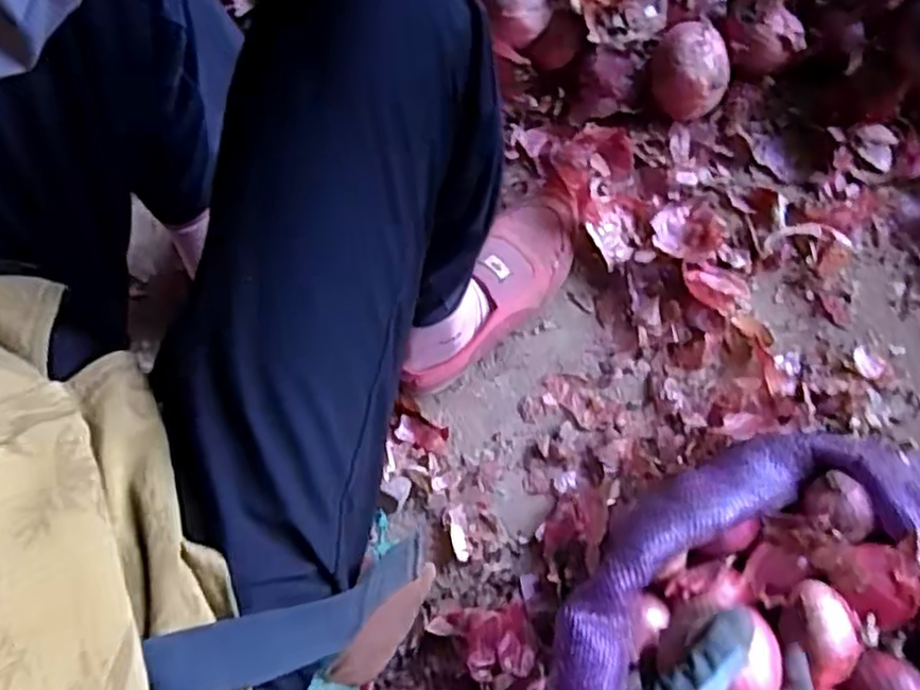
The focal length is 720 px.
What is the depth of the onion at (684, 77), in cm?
73.5
